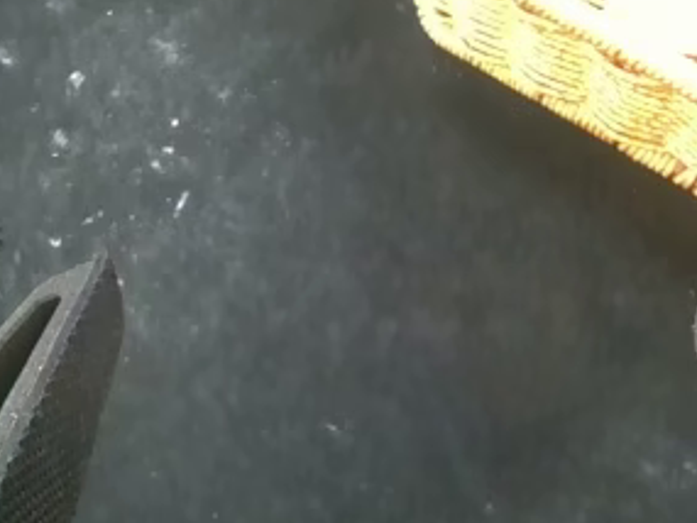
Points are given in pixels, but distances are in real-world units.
The point at column 341, row 54 and the point at column 206, row 460: distance? Answer: 16.8 centimetres.
The point at column 568, row 507 and the point at column 610, row 37: distance? Answer: 14.4 centimetres.
The point at column 651, row 277 and the point at column 218, row 113: distance? Answer: 18.0 centimetres.
distance from camera to the point at column 610, row 37? Answer: 22.9 centimetres.
If you measured from the camera, would the point at column 651, row 277 or the point at column 218, row 113 be closer? Answer: The point at column 651, row 277.
Give the depth of the point at column 206, row 460 relative to the camera. Answer: 28.9 centimetres.
Check whether the distance from the camera to the point at column 397, row 204 exceeds 16 centimetres. Yes or no? Answer: Yes.
